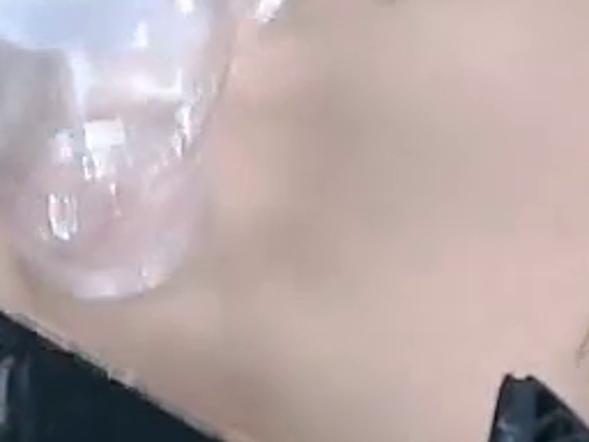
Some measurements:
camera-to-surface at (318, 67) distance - 8.8 in.
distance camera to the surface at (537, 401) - 5.0 in.
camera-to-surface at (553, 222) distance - 8.8 in.
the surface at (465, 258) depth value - 8.6 in.
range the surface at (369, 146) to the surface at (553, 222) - 1.6 in.
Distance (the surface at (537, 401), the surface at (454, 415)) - 3.4 in.
